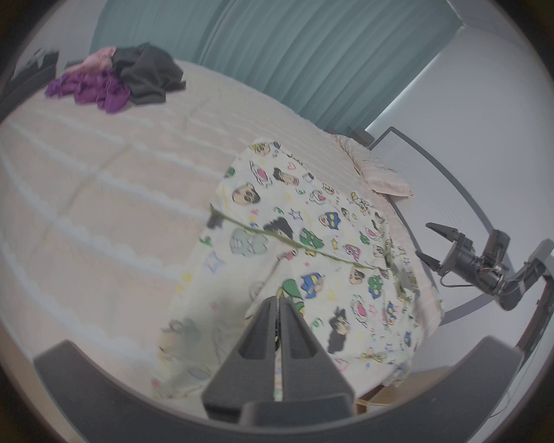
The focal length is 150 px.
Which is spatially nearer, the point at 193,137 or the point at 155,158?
the point at 155,158

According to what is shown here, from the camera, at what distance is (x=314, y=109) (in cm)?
124.8

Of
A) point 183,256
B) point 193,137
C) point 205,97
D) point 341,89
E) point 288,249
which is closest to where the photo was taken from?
point 183,256

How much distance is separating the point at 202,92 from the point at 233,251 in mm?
582

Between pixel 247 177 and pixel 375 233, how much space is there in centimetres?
39.6

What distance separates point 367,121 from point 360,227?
1.638 metres

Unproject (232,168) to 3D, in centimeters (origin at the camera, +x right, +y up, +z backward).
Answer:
(-7.5, 9.1, -24.5)

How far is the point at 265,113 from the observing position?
566mm

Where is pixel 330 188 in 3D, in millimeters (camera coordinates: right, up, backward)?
(144, 91, -395)

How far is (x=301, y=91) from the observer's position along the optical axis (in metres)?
1.107

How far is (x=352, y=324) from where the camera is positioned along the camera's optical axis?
0.188 m

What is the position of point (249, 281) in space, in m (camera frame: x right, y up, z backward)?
(-0.029, -0.065, -0.156)

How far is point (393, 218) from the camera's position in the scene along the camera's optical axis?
682 millimetres

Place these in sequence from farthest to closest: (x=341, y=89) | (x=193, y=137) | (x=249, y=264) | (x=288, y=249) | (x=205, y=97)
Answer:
(x=341, y=89), (x=205, y=97), (x=193, y=137), (x=288, y=249), (x=249, y=264)

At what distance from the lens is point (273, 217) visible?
0.755 feet

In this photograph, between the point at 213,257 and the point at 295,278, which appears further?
the point at 295,278

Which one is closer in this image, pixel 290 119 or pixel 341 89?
pixel 290 119

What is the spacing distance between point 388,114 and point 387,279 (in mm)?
1681

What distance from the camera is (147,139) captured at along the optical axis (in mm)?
183

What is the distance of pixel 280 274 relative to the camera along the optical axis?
0.178 m

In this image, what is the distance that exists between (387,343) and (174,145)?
0.514 m

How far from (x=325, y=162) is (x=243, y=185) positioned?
0.446m

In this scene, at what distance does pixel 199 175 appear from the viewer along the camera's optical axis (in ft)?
0.664
